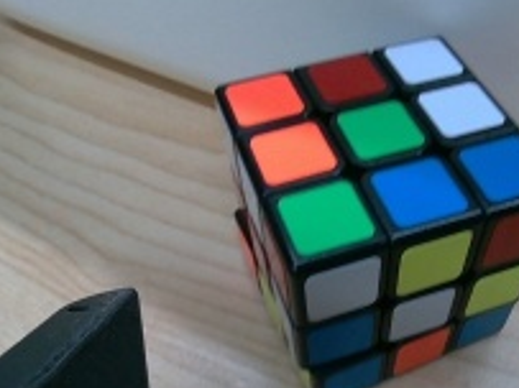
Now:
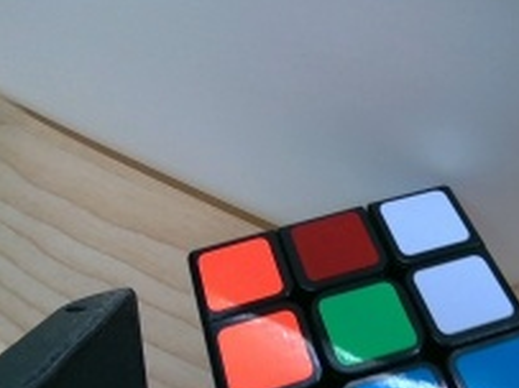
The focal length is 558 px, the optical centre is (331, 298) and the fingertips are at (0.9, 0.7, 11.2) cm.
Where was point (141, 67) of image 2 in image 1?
out of view
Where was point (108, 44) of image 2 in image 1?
out of view
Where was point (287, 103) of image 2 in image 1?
out of view
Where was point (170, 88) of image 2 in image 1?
out of view
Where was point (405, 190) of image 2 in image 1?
[404, 38]
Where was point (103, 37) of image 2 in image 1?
out of view
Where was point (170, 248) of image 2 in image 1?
[174, 144]
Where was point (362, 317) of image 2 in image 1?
[376, 127]
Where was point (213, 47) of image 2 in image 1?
out of view
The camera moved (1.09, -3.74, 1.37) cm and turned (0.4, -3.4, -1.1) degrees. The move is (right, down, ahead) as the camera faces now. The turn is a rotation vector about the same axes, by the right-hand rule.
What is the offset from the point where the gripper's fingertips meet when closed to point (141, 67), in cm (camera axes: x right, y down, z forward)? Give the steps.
Match in image 1: out of view, so can't triangulate
Estimated depth ≈ 14.6 cm
Right of the camera = (x - centre x) * depth / focal length = (141 - 331) * 14.6 / 558 = -5.0 cm
Down from the camera = (y - centre y) * depth / focal length = (67 - 298) * 14.6 / 558 = -6.0 cm
From the fingertips = (right, down, depth) - fingertips = (-5.0, -6.0, 14.6) - (0.9, 0.7, 11.2) = (-5.9, -6.7, 3.4) cm
Between the fingers? no
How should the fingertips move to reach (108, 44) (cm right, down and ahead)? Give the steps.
Match in image 1: out of view, so can't triangulate
Estimated depth ≈ 14.7 cm
Right of the camera = (x - centre x) * depth / focal length = (108 - 331) * 14.7 / 558 = -5.9 cm
Down from the camera = (y - centre y) * depth / focal length = (44 - 298) * 14.7 / 558 = -6.7 cm
From the fingertips = (right, down, depth) - fingertips = (-5.9, -6.7, 14.7) - (0.9, 0.7, 11.2) = (-6.8, -7.4, 3.5) cm
Between the fingers? no
